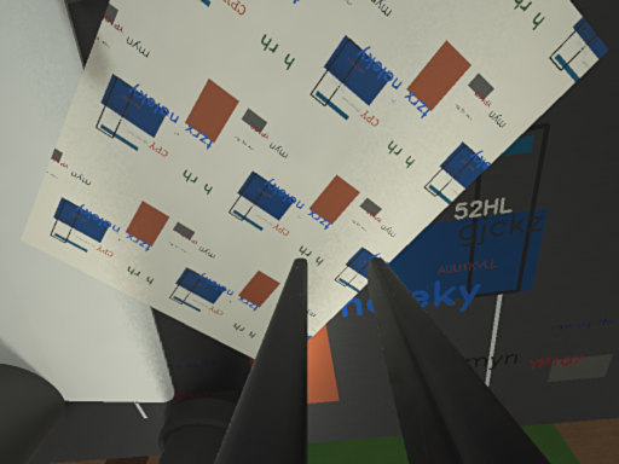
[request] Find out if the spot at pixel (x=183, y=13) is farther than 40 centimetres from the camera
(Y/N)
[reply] N
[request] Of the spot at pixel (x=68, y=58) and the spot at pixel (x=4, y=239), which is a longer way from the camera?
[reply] spot at pixel (x=4, y=239)
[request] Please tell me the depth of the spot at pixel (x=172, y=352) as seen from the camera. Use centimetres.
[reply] 26.6
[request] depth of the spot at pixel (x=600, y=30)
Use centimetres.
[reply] 15.9
